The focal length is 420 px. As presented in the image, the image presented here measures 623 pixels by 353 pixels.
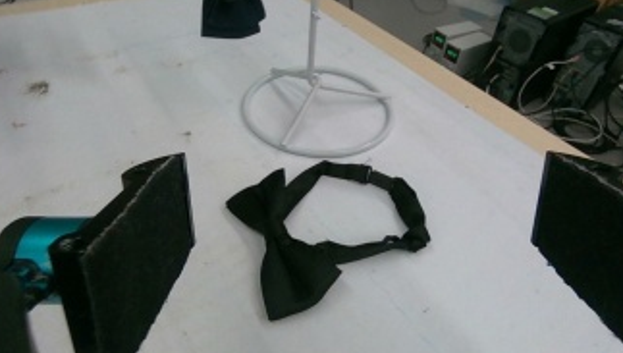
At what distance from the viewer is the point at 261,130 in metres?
0.36

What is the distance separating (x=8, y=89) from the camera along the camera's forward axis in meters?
0.38

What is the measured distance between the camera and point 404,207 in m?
0.29

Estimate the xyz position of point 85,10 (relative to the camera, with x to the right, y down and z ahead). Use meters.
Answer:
(-0.275, -0.203, 0.504)

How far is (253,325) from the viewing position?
23.7cm

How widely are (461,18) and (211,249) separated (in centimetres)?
236.2

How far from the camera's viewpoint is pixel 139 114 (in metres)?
0.36

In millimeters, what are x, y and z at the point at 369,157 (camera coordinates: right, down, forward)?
(48, -16, 344)

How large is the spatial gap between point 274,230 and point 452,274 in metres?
0.12

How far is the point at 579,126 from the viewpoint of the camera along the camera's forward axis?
4.963 ft

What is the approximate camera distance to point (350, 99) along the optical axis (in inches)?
15.89

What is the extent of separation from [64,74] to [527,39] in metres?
1.43

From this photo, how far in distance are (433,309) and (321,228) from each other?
87 mm

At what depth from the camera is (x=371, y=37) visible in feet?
1.78

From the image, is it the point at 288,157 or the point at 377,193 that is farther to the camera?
the point at 288,157

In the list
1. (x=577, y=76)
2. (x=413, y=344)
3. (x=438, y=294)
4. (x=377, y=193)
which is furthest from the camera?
(x=577, y=76)

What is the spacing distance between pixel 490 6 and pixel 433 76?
7.299ft

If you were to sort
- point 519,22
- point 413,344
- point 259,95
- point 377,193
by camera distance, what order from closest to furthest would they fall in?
point 413,344 → point 377,193 → point 259,95 → point 519,22

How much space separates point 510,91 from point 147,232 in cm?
167.1

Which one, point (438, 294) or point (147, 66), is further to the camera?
point (147, 66)

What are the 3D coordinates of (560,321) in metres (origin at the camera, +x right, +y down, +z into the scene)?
(0.148, 0.086, 0.249)

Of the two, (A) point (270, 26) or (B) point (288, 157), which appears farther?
(A) point (270, 26)

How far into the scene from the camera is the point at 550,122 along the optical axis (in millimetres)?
1513
